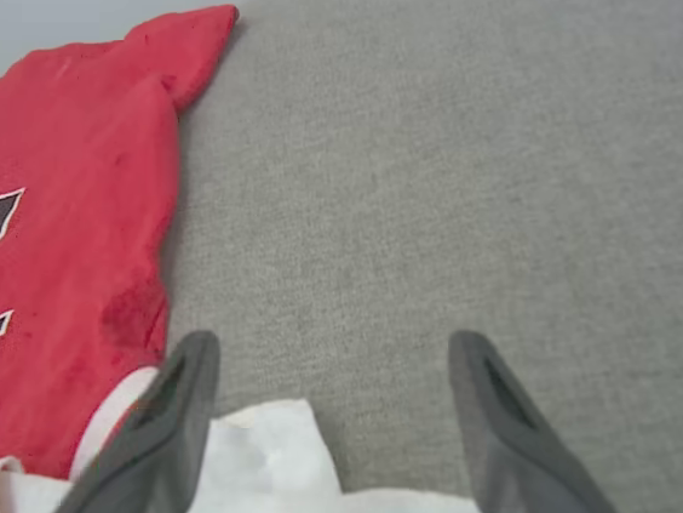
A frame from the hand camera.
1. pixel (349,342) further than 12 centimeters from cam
Yep
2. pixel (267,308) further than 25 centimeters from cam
Nope
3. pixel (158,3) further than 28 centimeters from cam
Yep
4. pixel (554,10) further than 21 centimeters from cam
Yep
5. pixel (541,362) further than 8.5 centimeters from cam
Yep
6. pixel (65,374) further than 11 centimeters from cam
Yep
